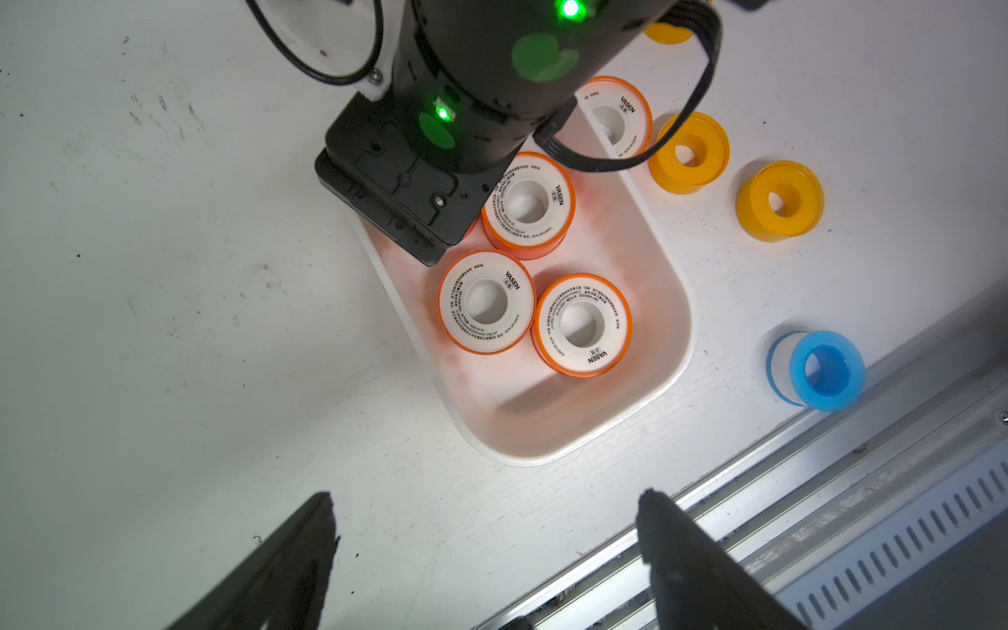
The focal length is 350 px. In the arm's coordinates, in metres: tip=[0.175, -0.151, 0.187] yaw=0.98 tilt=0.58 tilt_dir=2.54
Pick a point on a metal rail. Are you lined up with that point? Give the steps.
Metal rail: pixel (873, 437)
Where the gripper would land: (497, 408)
Error right in the image ≈ 0.292 m
Error up in the image ≈ -0.022 m
Image right, in the arm's axes = (cos(yaw), sin(yaw)) = (cos(0.98), sin(0.98)) = (0.557, 0.830)
Image up, in the arm's axes = (-sin(yaw), cos(yaw)) = (-0.830, 0.557)
Move = error right * image right + error up * image up = 0.292 * (0.557, 0.830) + (-0.022) * (-0.830, 0.557) = (0.181, 0.230) m
Goal = tip + move = (0.175, -0.151) + (0.181, 0.230) = (0.356, 0.079) m
Length of the move = sqrt(0.181^2 + 0.230^2) = 0.293 m
Lined up (within 0.02 m)? 0.293 >= 0.02, so no
